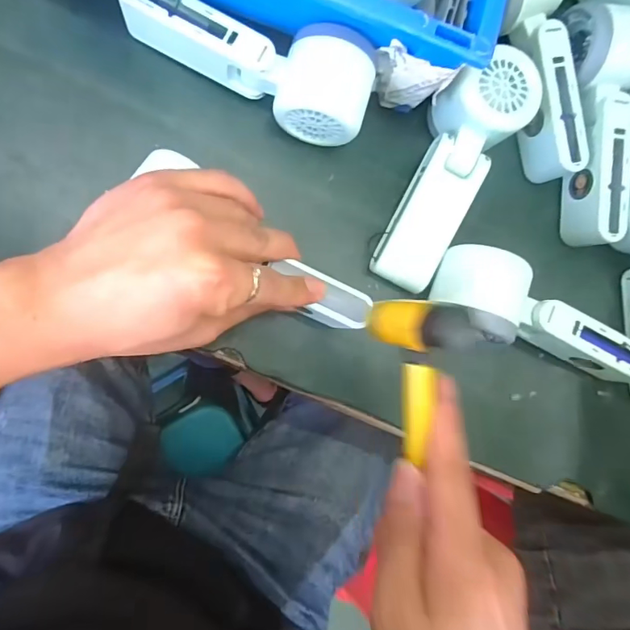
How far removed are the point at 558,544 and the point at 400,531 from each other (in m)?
0.46

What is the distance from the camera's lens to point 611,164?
346 mm

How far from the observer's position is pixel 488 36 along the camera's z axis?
278 mm

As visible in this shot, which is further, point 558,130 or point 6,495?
point 6,495

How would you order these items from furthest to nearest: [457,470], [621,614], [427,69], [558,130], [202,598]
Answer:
[621,614] → [202,598] → [558,130] → [427,69] → [457,470]

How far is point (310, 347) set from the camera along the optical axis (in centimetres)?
33.9

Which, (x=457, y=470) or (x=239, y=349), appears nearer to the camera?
(x=457, y=470)

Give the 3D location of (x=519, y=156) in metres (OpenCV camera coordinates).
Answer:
(0.154, -0.121, 0.375)

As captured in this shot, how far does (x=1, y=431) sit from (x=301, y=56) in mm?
447

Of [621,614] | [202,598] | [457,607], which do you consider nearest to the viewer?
[457,607]

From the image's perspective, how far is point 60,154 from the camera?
0.972ft

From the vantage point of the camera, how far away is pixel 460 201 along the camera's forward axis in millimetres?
329

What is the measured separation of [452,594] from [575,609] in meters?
0.48

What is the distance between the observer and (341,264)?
34.7 centimetres

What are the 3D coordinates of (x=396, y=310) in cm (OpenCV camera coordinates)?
(4.0, -0.2, 24.6)

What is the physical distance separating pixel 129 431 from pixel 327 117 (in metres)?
0.38

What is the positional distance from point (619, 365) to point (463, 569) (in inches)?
7.95

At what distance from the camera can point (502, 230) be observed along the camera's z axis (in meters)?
0.39

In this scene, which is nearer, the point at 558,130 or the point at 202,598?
the point at 558,130

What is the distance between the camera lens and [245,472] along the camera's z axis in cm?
52.3

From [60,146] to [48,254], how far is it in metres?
0.11

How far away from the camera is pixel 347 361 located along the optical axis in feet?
1.12

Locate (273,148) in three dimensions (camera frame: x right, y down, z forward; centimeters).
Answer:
(-3.1, -12.0, 33.7)
